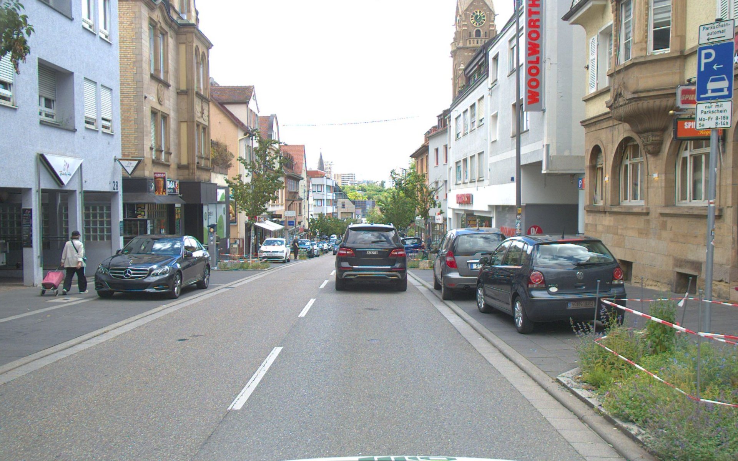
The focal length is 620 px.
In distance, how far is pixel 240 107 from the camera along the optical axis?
49406mm

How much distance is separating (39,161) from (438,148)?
1583 inches

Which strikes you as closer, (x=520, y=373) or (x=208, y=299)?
(x=520, y=373)

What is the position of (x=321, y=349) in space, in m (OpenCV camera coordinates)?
(-0.71, 1.56, 8.26)

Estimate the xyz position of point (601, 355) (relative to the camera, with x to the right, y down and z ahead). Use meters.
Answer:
(2.39, 1.30, 6.55)

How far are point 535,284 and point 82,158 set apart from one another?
15.6 metres

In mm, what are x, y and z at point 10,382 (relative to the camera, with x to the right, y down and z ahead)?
(-3992, 1619, 6791)

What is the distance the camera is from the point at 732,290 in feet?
38.7

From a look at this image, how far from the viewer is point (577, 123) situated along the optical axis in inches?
873

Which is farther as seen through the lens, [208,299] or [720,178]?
[208,299]

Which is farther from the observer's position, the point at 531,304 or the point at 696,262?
the point at 696,262

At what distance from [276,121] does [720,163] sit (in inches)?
2253

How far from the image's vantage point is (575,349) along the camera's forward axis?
8.22 m

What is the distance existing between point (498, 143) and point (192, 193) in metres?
14.9

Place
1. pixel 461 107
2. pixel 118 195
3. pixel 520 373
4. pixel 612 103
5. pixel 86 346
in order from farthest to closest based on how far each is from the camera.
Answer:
pixel 461 107 > pixel 118 195 > pixel 612 103 > pixel 86 346 > pixel 520 373

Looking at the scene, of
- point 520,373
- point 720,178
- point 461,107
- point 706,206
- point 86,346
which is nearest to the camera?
point 520,373

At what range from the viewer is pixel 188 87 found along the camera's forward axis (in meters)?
29.7

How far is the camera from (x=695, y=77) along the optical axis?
13.0 meters

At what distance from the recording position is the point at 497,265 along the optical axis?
11.4 m

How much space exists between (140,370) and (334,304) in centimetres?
656

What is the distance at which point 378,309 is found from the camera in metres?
12.8

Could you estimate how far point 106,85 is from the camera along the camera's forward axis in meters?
21.2

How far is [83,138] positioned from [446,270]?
12.5 meters
